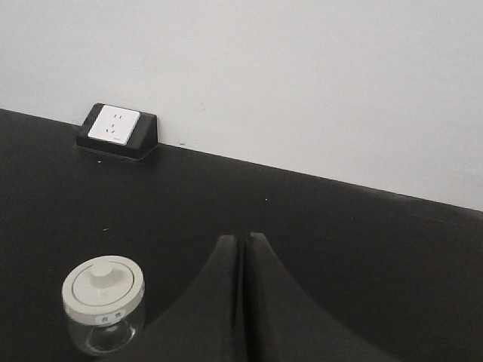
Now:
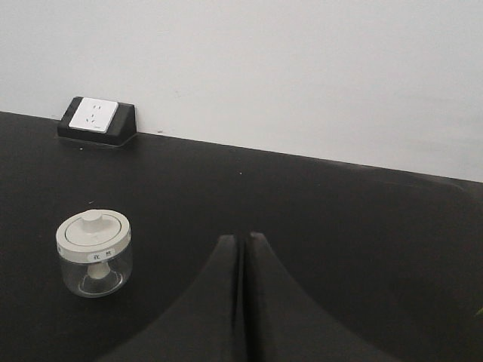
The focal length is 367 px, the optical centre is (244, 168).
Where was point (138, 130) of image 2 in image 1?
[159, 142]
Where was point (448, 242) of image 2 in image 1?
out of view
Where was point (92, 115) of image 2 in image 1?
[112, 125]
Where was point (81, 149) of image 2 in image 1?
[99, 162]
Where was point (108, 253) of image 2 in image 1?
[118, 314]
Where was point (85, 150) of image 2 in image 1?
[103, 163]
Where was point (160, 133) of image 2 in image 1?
[182, 145]
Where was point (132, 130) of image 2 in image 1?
[153, 142]
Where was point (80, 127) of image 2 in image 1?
[99, 137]
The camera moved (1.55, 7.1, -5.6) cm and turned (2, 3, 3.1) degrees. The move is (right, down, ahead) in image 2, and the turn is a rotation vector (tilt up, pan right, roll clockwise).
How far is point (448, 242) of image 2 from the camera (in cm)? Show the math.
Same point in image 1: out of view, so can't triangulate
Depth by eye ≈ 60.0 cm
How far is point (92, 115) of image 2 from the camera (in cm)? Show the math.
Same point in image 1: (112, 125)
Lens distortion: small
Without the rotation = (112, 125) rotated by (-2, -3, -3.1) degrees = (88, 145)
Disparity in y = 145 - 115 = 30 px
Pixels from centre = 145 - 168 = -23 px
Depth = (focal length × move down - pixels from centre × move ahead) / disparity = (367 × 7.1 - (-23) × (-5.6)) / 30 = (2605.7 - 128.8) / 30 = 2476.9 / 30 = 82.6 cm
